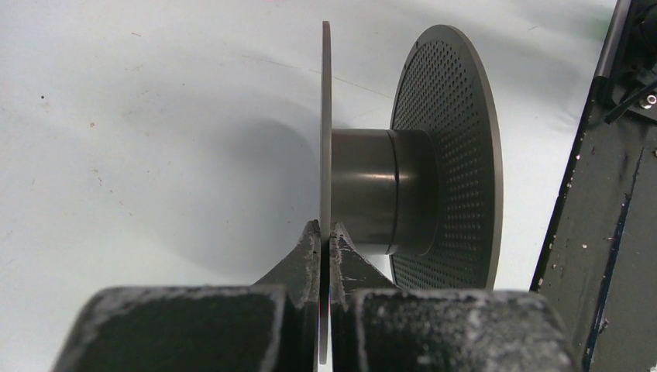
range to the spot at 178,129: 0.330 meters.
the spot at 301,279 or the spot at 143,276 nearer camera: The spot at 301,279.
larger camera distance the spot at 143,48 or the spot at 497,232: The spot at 143,48.
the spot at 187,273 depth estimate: 0.304 meters.
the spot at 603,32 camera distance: 0.372 meters.
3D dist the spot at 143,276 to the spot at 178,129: 0.143 meters.
